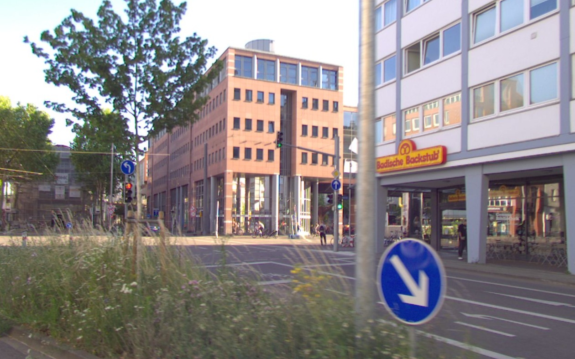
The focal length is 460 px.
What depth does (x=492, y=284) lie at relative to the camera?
39.0ft

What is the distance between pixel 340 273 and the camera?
13.9 m

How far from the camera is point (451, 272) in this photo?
50.2ft

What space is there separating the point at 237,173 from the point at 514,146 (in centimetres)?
3591

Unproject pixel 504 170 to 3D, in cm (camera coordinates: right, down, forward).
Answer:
(805, -28, 1768)

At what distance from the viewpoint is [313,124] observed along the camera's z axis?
54.3 meters

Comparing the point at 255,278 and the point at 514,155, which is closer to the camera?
the point at 255,278

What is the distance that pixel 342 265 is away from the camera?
1710 centimetres

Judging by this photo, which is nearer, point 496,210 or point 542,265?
point 542,265

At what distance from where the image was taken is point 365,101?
3659 mm

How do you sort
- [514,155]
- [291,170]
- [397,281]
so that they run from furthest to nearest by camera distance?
[291,170]
[514,155]
[397,281]

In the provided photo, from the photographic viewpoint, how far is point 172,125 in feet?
25.3

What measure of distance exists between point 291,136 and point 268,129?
11.0 feet

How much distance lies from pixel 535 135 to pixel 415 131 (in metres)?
5.98

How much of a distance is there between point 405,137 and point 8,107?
50.2 metres

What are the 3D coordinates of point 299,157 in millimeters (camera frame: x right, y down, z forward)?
(1316, -2456, 53084)

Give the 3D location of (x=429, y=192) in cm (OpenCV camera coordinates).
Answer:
(850, 78, 2817)

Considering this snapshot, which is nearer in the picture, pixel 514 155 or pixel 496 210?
pixel 514 155

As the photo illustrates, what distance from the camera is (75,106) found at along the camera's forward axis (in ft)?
23.7

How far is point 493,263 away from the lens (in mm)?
17193

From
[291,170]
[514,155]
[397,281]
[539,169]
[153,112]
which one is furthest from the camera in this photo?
[291,170]

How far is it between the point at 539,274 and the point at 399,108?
33.0 ft

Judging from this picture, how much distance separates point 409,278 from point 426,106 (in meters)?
9.75
